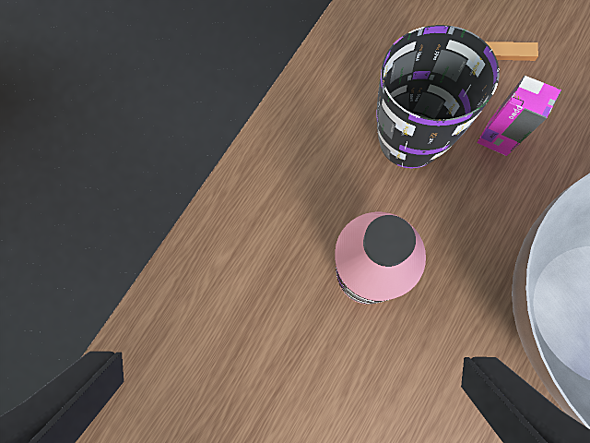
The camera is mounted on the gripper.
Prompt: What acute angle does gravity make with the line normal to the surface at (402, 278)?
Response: 61°

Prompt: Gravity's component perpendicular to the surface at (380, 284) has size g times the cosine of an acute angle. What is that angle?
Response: 61°

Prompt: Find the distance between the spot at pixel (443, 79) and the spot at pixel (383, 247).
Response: 254 mm

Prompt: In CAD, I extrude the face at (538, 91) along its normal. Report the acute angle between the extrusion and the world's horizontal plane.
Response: 90°

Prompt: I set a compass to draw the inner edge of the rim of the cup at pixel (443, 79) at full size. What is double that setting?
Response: 95 mm

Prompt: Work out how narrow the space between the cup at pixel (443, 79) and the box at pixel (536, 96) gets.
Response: 27 mm

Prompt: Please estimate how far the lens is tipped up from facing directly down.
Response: 17°

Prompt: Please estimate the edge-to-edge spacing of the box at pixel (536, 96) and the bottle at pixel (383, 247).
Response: 170 mm

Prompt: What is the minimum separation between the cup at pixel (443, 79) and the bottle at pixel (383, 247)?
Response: 90 mm

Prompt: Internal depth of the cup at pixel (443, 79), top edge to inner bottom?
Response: 121 mm

